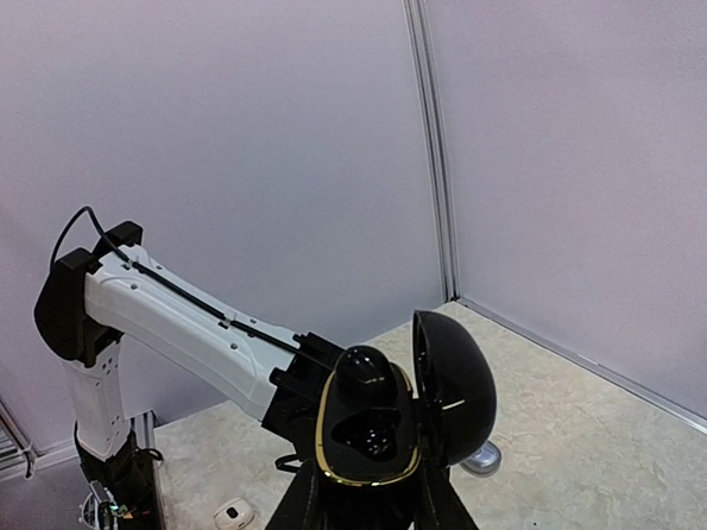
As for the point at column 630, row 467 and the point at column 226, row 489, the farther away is the point at column 226, row 489.
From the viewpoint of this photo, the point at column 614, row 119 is 46.7 cm away.
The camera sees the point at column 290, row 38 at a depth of 65.1 cm.
